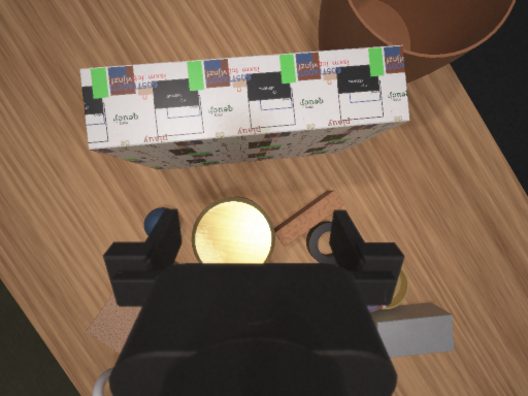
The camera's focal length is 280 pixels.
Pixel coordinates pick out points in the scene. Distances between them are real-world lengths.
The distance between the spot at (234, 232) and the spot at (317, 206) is 5 inches.
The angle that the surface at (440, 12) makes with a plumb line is 10°.
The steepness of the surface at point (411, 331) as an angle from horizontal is 0°.
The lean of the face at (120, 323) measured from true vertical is 90°.
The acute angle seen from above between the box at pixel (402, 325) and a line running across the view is 4°.
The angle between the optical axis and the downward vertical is 4°.
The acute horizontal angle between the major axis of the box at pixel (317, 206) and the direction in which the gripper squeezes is 36°.
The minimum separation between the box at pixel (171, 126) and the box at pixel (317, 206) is 2 inches.
